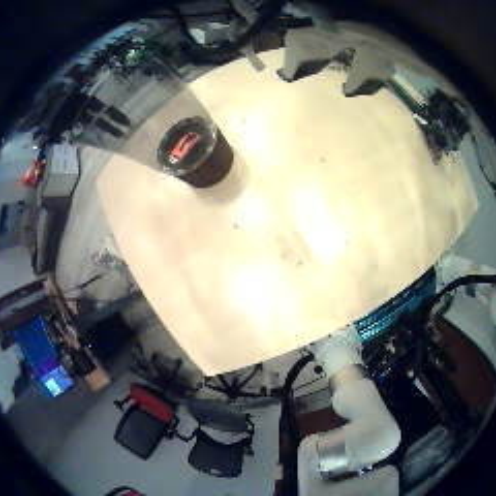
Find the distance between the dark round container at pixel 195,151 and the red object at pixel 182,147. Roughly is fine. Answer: 21 mm
